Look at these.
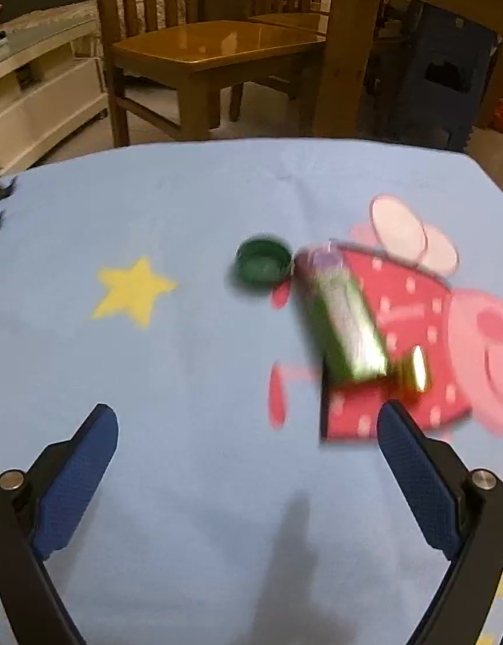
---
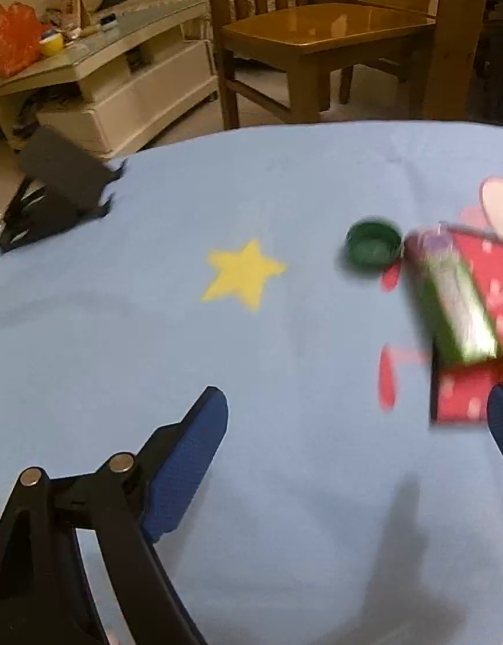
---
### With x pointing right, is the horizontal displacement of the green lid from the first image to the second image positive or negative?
Positive

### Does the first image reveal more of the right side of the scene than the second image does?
Yes

